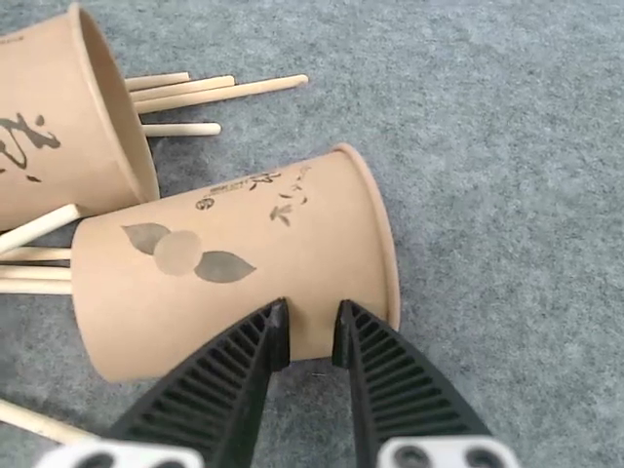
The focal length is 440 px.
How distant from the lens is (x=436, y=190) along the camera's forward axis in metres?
0.230

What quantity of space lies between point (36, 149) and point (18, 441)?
0.322 feet

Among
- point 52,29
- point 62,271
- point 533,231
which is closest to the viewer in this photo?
point 52,29

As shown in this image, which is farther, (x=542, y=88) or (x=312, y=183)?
(x=542, y=88)

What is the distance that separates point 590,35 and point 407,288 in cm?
23.6

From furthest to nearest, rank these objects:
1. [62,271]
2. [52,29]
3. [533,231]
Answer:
[533,231]
[62,271]
[52,29]

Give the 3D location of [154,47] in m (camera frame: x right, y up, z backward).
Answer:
(-0.085, 0.102, -0.246)

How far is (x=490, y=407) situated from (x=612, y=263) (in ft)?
0.344

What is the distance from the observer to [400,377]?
9.8cm

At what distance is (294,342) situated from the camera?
14.7 centimetres

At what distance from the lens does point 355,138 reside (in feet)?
0.776

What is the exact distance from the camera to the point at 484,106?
25.8cm

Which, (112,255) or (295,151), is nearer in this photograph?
(112,255)

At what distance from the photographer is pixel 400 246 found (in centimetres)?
21.4

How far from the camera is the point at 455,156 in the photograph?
0.791 feet

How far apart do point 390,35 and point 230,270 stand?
0.204 m

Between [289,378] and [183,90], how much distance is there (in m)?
0.153

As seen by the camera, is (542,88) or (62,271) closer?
(62,271)

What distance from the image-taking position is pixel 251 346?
10.8 cm

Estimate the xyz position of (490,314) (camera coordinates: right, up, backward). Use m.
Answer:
(0.085, -0.039, -0.205)

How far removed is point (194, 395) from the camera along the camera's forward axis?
9.0 centimetres

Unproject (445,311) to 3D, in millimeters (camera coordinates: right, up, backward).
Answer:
(63, -37, -203)
